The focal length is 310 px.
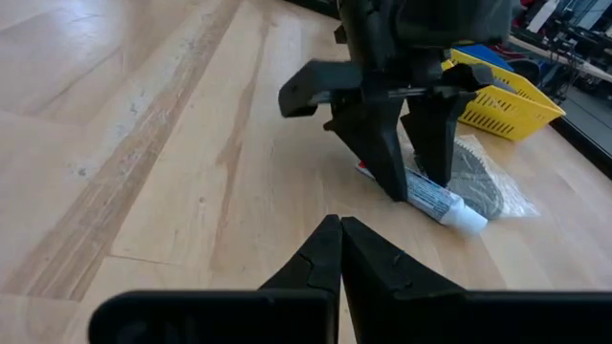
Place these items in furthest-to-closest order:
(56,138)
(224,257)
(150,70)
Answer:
(150,70) > (56,138) > (224,257)

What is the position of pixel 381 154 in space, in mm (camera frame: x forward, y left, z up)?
(210, -50, 13)

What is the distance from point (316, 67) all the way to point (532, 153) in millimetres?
342

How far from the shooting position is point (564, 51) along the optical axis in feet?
6.265

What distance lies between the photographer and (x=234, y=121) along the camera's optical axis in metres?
0.233

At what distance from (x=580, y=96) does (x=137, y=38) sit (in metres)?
4.245

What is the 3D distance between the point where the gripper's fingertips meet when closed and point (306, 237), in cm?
6.9

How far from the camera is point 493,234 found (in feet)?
0.760

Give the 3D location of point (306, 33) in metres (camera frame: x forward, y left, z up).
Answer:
(0.424, 0.000, 0.190)

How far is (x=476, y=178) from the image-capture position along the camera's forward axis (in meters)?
0.266

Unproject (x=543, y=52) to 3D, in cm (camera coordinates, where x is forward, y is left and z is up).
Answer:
(178.8, -136.2, 70.2)

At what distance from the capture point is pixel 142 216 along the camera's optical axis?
0.500 feet

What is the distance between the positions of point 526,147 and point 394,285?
41.7 cm

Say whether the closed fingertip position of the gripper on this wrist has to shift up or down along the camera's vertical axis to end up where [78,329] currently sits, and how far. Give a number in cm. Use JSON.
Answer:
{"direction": "down", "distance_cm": 3.7}

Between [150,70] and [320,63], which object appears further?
[150,70]

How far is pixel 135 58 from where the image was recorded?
0.252 m

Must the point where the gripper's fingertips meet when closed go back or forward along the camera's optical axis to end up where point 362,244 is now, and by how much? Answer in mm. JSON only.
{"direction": "back", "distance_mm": 27}

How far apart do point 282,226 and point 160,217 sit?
63 mm

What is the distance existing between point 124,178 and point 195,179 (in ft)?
0.117

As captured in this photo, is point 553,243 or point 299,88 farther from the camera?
point 553,243

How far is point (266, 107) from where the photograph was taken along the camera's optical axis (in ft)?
0.858

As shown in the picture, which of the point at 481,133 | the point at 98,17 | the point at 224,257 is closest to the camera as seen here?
the point at 224,257

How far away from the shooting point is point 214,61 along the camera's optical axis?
290mm

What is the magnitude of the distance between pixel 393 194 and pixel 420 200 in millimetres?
21

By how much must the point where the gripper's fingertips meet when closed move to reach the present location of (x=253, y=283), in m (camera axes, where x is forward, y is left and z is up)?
(0.036, 0.035, -0.032)

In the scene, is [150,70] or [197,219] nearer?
[197,219]

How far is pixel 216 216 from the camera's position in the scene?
0.166 m
